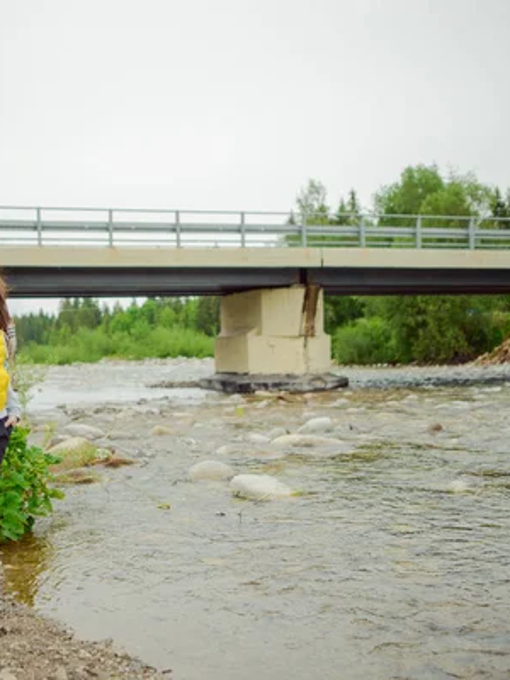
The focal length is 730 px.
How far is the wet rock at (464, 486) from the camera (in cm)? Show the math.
Opposite edges: (446, 487), (479, 487)
Real size ≈ 31.0 cm
Size in pixels = 479 − 446 = 33 px
Depth = focal length × real size ÷ size in pixels = 730 × 31.0 ÷ 33 = 685.8 cm
